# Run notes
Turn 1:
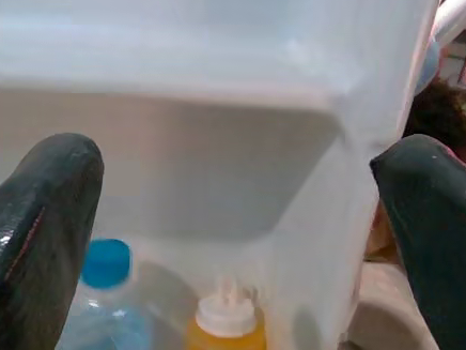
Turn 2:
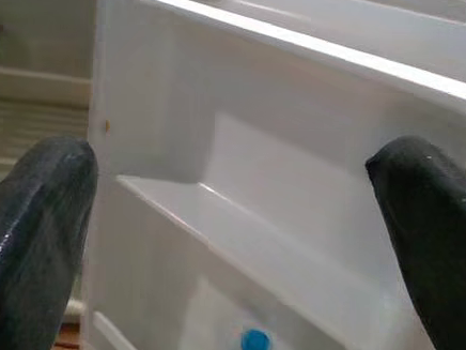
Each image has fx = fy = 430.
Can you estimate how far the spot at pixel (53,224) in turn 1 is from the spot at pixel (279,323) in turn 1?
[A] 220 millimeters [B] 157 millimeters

[A] 220 millimeters

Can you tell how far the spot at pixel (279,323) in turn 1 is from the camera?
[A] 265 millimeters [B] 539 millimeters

[A] 265 millimeters

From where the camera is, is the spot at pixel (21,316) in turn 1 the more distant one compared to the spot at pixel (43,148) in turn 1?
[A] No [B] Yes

[A] No

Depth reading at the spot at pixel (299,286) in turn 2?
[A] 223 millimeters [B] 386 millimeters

[B] 386 millimeters

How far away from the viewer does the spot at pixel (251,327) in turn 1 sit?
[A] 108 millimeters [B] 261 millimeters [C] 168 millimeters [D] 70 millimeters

[B] 261 millimeters

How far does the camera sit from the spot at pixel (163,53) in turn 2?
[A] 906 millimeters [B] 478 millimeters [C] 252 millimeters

[B] 478 millimeters

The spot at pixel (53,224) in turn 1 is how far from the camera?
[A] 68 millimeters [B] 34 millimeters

[A] 68 millimeters

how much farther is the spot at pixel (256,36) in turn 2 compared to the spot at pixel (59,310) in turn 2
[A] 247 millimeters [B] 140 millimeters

[A] 247 millimeters

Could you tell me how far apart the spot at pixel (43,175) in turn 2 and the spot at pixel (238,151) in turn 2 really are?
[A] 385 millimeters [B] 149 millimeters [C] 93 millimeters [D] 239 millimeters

[A] 385 millimeters

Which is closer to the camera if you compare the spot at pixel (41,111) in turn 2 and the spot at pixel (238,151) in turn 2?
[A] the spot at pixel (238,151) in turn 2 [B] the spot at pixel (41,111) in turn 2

[A] the spot at pixel (238,151) in turn 2

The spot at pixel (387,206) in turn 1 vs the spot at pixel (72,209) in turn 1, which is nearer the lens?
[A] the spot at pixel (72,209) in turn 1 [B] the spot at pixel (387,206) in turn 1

[A] the spot at pixel (72,209) in turn 1

